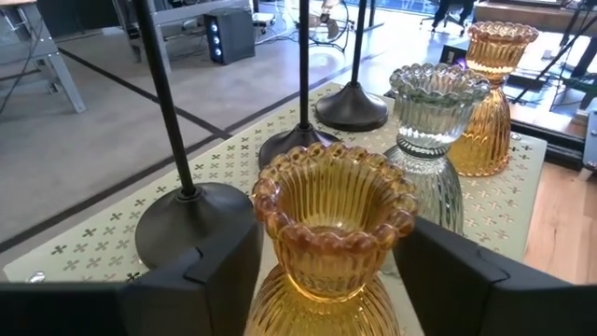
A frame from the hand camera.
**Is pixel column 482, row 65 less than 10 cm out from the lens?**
No.

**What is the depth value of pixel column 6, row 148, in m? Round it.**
~2.07 m.

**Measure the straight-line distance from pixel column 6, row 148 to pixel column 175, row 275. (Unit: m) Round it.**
~2.84 m.

